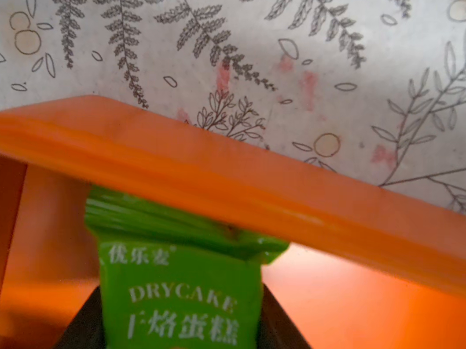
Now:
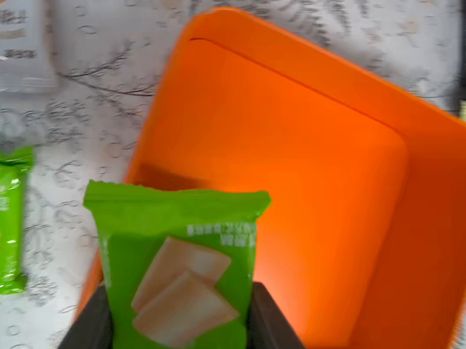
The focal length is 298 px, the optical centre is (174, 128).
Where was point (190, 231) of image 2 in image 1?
moved
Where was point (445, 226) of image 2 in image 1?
out of view
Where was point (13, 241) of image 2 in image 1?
out of view
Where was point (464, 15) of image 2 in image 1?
out of view
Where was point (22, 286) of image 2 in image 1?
out of view
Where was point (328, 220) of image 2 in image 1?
out of view
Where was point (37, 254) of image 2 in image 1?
out of view
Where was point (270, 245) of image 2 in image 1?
out of view
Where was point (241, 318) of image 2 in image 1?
on the gripper
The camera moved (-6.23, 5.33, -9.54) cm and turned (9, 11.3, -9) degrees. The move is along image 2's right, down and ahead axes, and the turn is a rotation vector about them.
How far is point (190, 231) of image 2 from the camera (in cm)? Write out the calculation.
Match in image 1: it moved, so can't triangulate
Estimated depth ≈ 7.7 cm
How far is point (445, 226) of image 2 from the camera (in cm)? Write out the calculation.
Match in image 1: out of view, so can't triangulate
Estimated depth ≈ 17.1 cm
